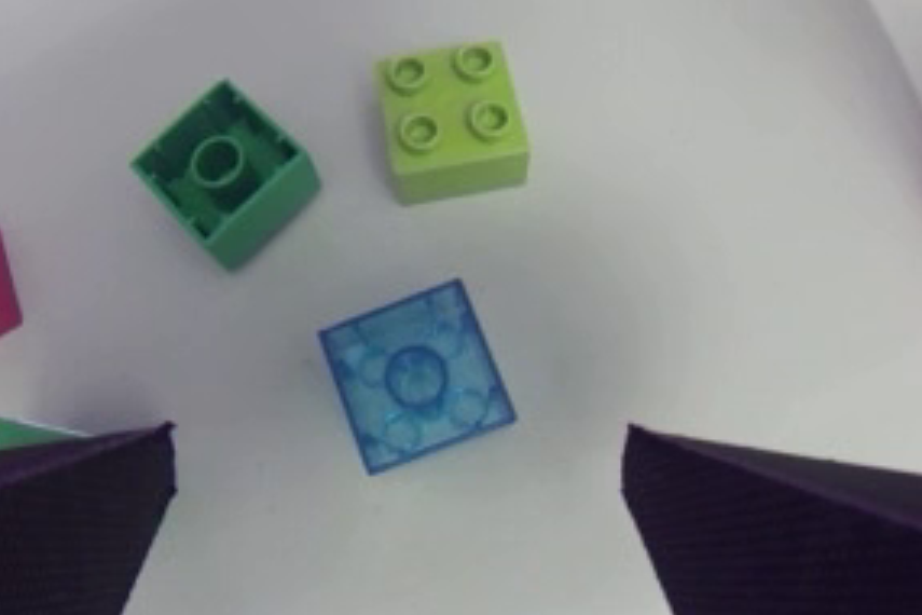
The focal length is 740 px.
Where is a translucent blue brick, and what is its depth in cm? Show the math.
Position in the image: (412, 360)
Edge pixels: (345, 404), (487, 349)
Apparent size = √((487 − 345)² + (404 − 349)²) = 152 px
Physical size ≈ 3.1 cm
Distance = focal length × physical size / apparent size = 740 × 3.1 / 152 = 15.1 cm
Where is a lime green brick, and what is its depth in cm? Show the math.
Position in the image: (448, 89)
Edge pixels: (441, 51), (465, 191)
Apparent size = √((465 − 441)² + (191 − 51)²) = 142 px
Physical size ≈ 3.5 cm
Distance = focal length × physical size / apparent size = 740 × 3.5 / 142 = 18.2 cm
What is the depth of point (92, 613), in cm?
7.7
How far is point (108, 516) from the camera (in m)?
0.084
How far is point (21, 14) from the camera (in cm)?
21.6
